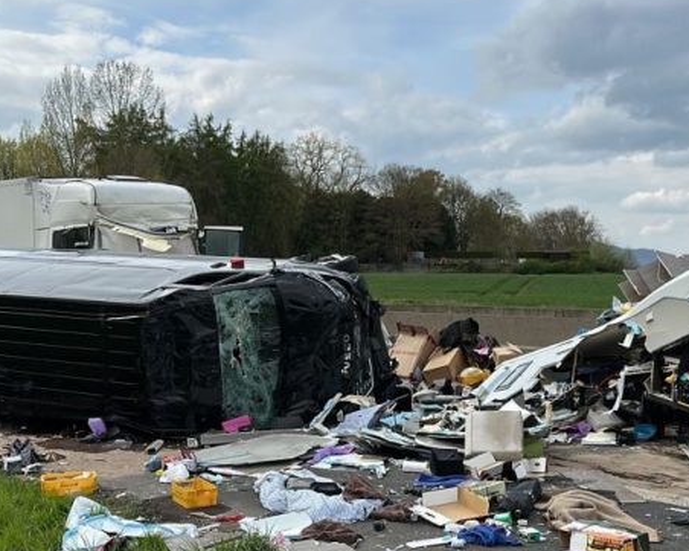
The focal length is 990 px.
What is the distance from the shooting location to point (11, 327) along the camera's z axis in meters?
10.5

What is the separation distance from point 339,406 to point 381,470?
2504 millimetres

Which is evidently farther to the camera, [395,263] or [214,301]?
[395,263]

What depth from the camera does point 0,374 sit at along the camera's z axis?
10.7m

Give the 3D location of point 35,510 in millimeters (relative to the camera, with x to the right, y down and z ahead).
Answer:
(-1982, 1510, 6471)

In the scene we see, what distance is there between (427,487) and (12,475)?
10.9ft

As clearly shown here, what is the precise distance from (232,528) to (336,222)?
2367 inches

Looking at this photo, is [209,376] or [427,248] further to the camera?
[427,248]

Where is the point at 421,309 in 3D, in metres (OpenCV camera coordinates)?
(1.96, 0.85, 25.07)

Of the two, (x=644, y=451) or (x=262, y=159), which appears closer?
(x=644, y=451)

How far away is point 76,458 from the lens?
896cm

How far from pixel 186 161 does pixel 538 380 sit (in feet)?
128

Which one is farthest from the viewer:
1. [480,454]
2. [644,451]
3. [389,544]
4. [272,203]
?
[272,203]

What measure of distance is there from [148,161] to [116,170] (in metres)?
1.51

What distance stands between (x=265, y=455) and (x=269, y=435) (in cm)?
90

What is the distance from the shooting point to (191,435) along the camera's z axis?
9692 mm

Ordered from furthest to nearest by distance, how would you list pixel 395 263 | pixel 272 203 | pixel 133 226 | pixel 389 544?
pixel 395 263
pixel 272 203
pixel 133 226
pixel 389 544

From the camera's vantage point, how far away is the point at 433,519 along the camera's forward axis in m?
6.43

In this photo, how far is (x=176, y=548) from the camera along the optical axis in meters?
5.48

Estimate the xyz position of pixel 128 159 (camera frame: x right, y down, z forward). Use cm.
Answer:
(-884, -476, 4112)

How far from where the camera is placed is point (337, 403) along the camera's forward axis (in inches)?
421

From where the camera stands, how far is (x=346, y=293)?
11.4 meters

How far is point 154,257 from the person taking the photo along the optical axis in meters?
11.9
